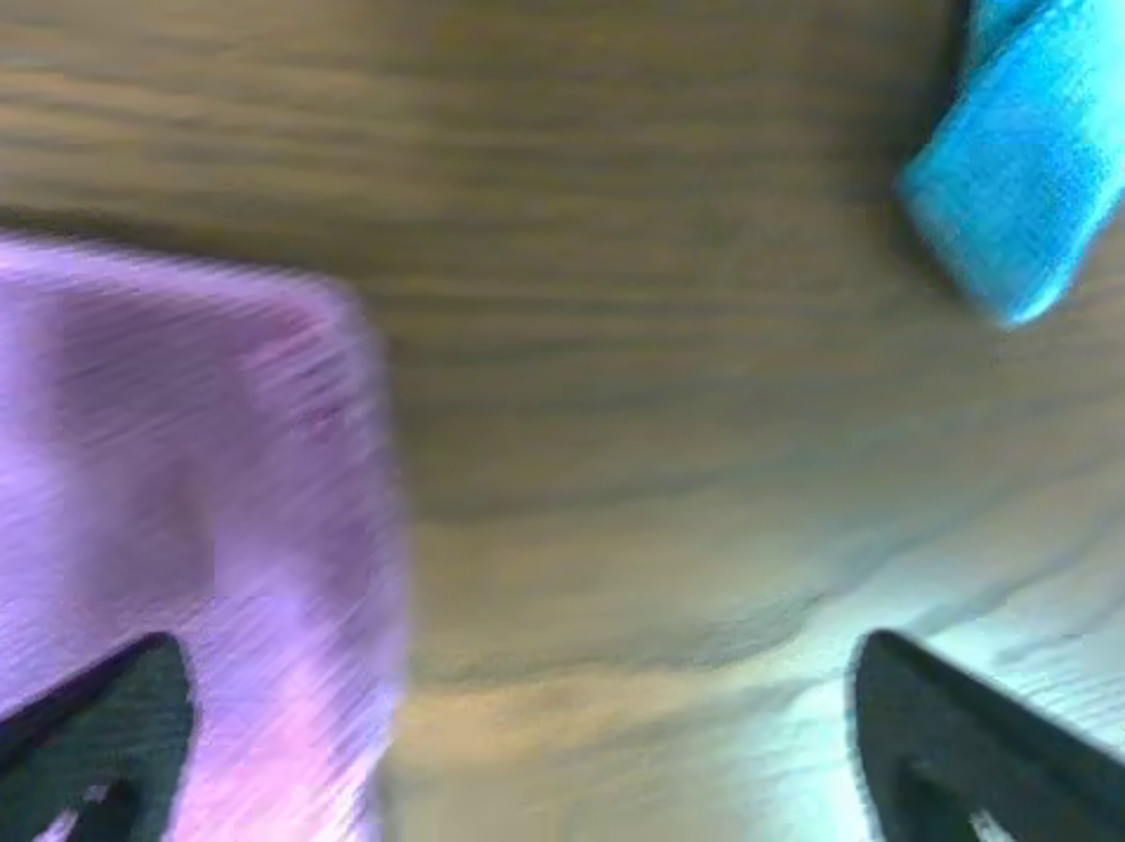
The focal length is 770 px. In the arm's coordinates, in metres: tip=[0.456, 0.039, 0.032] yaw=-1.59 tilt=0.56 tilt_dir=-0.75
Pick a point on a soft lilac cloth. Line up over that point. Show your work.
Soft lilac cloth: pixel (79, 463)
Where the gripper would land: (416, 606)
Gap right in the image ≈ -0.053 m
Gap up in the image ≈ 0.027 m
Image right, in the arm's axes = (cos(yaw), sin(yaw)) = (cos(-1.59), sin(-1.59)) = (-0.019, -1.000)
Image up, in the arm's axes = (-sin(yaw), cos(yaw)) = (1.000, -0.019)
Move = gap right × image right + gap up × image up = -0.053 × (-0.019, -1.000) + 0.027 × (1.000, -0.019) = (0.028, 0.052) m
Goal = tip + move = (0.456, 0.039) + (0.028, 0.052) = (0.484, 0.091) m
Length of the move = √(0.028² + 0.052²) = 0.059 m
Already lined up (within 0.02 m)? 0.059 ≥ 0.02, so no
